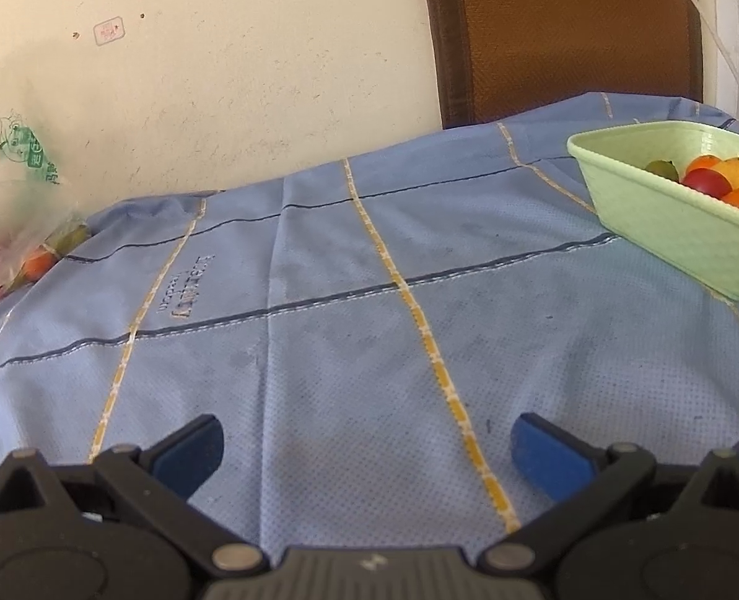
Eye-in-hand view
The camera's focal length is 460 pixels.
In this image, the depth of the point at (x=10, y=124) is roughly 13.8 in.
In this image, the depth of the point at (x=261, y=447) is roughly 6.5 in.
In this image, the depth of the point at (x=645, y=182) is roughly 7.8 in.
